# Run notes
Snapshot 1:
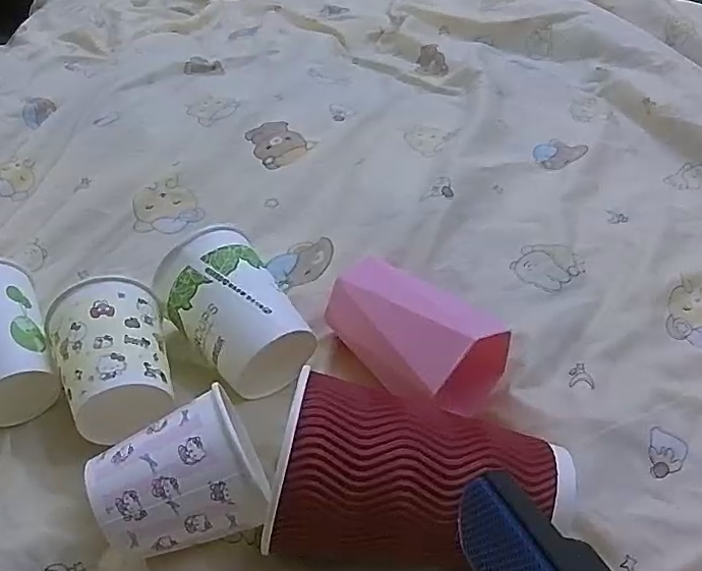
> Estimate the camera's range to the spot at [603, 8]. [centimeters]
81.4 cm
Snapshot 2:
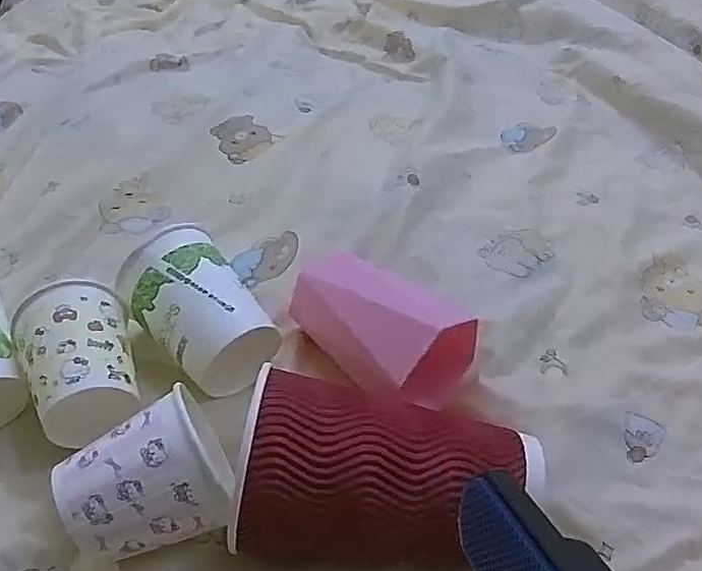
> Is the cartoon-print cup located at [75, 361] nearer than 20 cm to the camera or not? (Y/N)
N
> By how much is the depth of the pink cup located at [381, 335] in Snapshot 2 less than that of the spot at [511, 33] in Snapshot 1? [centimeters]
45.5 cm
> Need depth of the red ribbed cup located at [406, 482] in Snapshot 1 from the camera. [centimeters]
24.3 cm
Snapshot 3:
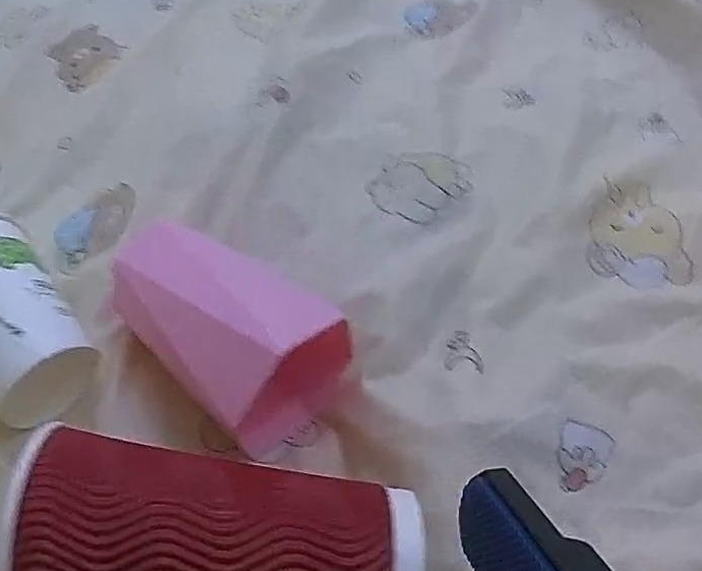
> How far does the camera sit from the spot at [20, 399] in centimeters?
23.4 cm
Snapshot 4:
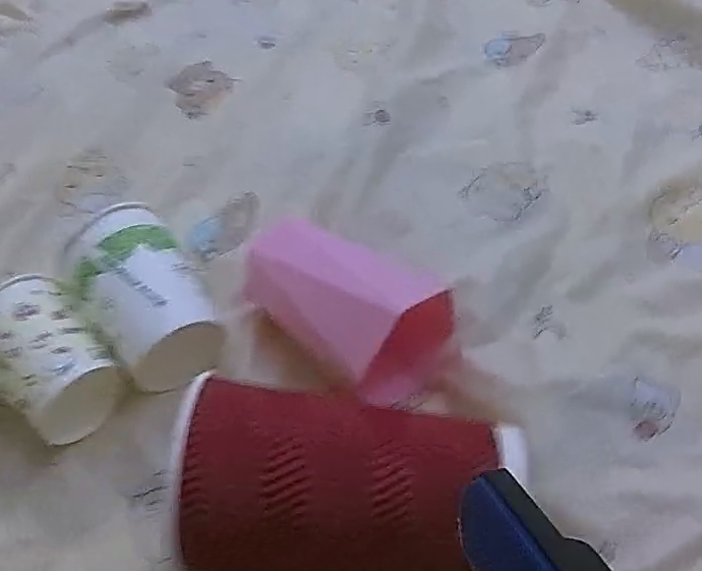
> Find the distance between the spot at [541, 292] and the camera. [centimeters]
32.1 cm
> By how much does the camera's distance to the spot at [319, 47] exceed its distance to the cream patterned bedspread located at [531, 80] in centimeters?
7.0 cm
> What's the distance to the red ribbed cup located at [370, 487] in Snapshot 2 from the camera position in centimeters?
24.1 cm
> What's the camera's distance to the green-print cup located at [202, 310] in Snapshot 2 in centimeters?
32.3 cm
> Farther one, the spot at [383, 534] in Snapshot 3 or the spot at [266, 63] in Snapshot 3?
The spot at [266, 63] in Snapshot 3
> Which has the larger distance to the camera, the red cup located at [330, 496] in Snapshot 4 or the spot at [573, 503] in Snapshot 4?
The spot at [573, 503] in Snapshot 4
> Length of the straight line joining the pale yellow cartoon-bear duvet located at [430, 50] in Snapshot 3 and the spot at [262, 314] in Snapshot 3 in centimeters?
24.3 cm
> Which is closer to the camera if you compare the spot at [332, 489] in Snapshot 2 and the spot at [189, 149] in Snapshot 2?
The spot at [332, 489] in Snapshot 2
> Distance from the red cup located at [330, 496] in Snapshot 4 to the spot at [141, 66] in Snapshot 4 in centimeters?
46.5 cm
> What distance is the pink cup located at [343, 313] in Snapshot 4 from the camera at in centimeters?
28.0 cm
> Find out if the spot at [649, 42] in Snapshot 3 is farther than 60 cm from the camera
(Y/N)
N
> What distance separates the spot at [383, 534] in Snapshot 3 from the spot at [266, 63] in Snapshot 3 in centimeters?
29.0 cm
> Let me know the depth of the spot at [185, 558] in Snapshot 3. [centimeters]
16.8 cm
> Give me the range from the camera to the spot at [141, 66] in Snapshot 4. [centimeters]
53.6 cm
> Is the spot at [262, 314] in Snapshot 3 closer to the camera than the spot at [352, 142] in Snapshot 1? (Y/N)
Y
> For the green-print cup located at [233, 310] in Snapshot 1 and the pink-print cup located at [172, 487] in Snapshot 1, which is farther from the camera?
The green-print cup
